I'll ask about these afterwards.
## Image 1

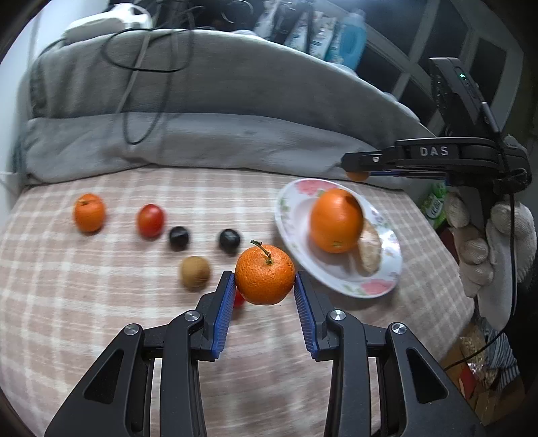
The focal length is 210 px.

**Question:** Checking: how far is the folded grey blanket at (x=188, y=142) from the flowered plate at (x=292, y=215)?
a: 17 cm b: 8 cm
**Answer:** a

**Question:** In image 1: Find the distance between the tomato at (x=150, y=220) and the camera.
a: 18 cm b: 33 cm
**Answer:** a

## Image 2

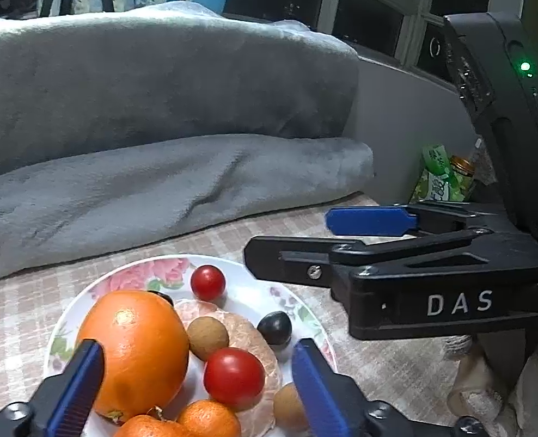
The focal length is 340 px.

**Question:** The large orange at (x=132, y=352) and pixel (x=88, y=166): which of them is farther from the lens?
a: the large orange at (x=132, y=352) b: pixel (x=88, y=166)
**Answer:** b

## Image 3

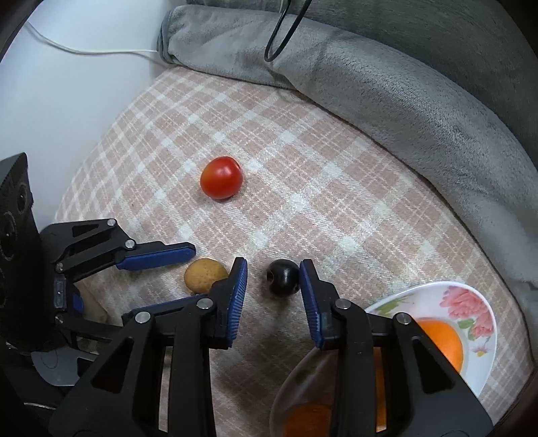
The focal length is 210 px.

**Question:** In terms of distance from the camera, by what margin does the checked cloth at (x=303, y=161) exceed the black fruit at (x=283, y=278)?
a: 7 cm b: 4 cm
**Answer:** b

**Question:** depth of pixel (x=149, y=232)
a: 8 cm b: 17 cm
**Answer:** b

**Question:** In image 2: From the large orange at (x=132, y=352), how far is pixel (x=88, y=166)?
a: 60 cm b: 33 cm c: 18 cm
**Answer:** c

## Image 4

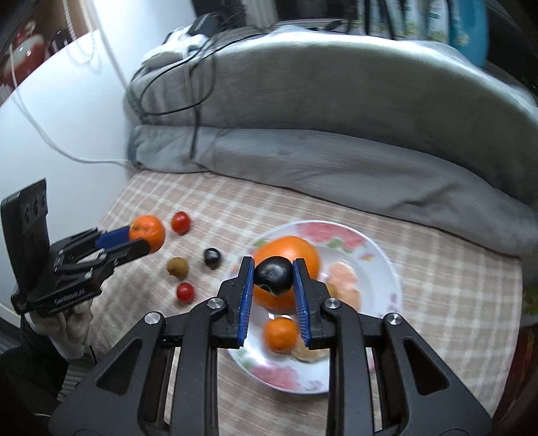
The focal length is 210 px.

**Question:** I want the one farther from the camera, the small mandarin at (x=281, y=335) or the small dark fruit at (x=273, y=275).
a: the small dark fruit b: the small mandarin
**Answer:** b

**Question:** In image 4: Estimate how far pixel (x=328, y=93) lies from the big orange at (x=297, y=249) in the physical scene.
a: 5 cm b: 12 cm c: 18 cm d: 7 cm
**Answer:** c

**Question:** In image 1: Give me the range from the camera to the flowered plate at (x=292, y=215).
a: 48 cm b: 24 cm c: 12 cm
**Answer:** b

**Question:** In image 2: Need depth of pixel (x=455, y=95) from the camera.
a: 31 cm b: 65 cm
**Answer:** b

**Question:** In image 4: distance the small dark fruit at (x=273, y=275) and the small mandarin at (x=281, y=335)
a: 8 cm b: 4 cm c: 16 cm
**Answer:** a

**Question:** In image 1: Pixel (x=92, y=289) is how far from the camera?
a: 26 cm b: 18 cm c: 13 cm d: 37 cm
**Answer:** c

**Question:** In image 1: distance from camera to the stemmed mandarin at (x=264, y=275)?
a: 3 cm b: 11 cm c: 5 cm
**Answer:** b

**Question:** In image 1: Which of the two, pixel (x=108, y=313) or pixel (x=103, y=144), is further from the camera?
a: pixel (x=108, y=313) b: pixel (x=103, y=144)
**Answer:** b

